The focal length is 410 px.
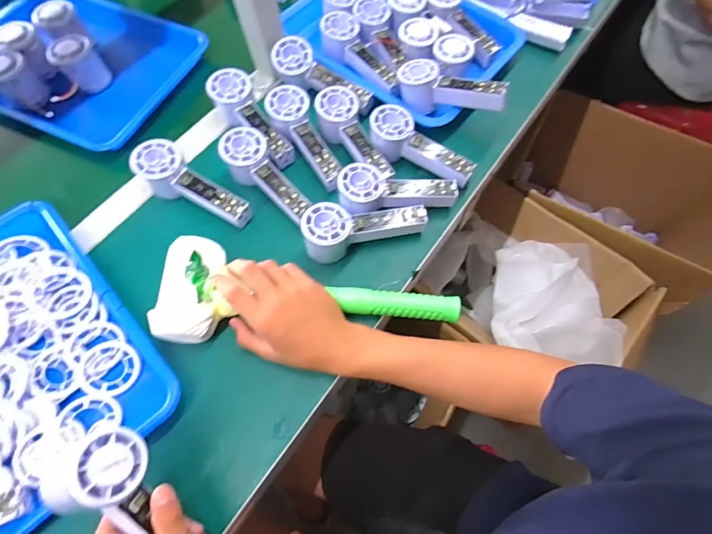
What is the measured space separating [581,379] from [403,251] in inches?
10.04

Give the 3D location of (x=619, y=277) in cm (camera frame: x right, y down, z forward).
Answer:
(58.6, 2.3, 85.9)

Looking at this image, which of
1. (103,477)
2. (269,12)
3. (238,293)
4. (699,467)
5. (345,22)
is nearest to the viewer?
(699,467)

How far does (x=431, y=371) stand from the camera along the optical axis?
1.412 feet

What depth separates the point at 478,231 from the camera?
99.8 centimetres

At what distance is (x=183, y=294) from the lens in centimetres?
45.6

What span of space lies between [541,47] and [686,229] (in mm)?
839

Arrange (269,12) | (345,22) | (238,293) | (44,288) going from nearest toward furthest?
1. (238,293)
2. (44,288)
3. (269,12)
4. (345,22)

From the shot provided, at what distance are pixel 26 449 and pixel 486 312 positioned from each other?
0.851 meters

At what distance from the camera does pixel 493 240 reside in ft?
3.258

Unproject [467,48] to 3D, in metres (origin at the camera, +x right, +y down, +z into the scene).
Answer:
(0.164, -0.317, 0.581)

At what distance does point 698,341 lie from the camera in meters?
1.251

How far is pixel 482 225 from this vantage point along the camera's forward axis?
98.6 centimetres

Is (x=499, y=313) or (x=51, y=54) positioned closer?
(x=51, y=54)

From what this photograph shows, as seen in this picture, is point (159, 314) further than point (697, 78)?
No

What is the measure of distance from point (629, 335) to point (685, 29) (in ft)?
2.193

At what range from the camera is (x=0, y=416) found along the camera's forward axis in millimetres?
438

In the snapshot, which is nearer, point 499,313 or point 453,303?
point 453,303

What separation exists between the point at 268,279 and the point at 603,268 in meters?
0.792

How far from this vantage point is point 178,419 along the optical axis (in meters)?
0.461

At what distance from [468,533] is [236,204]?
494 mm

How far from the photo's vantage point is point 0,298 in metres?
0.485

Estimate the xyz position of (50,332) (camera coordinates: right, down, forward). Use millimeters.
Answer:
(-338, 73, 485)
